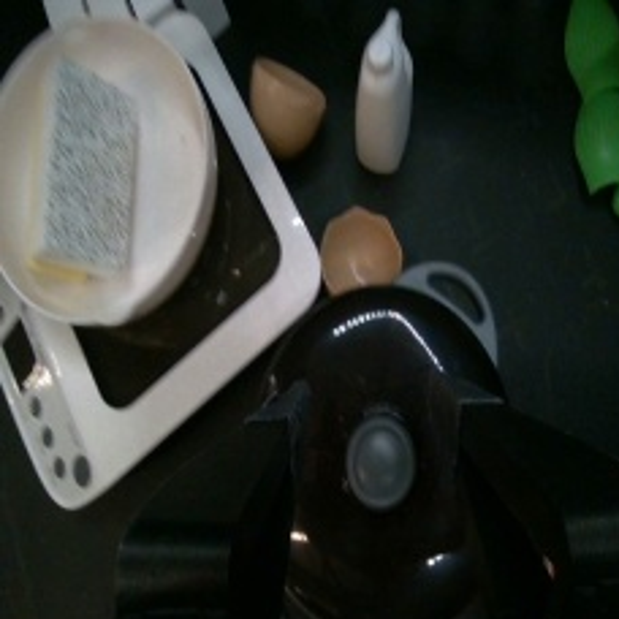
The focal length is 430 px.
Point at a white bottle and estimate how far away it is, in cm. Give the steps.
Location: (389, 88)
Opposite edges: (357, 90), (411, 90)
Size in pixels = 411 - 357 = 54 px
Physical size ≈ 2.9 cm
Depth = focal length · physical size / size in pixels = 430 · 2.9 / 54 = 23.1 cm
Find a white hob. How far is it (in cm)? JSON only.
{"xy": [169, 321], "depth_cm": 23.8}
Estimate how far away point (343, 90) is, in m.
0.289
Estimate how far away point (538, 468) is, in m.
0.085
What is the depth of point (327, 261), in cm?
24.1
